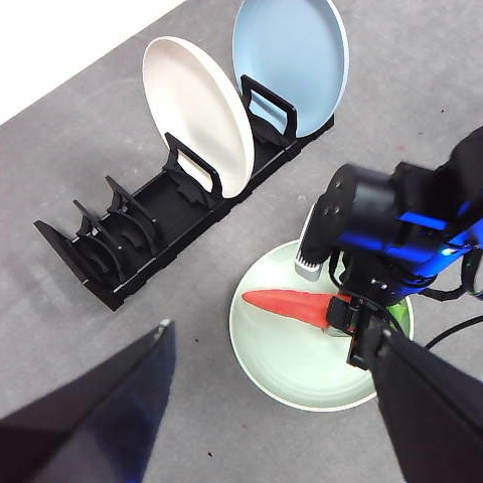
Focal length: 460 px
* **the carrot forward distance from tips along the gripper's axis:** 341 mm
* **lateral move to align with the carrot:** right 9 mm
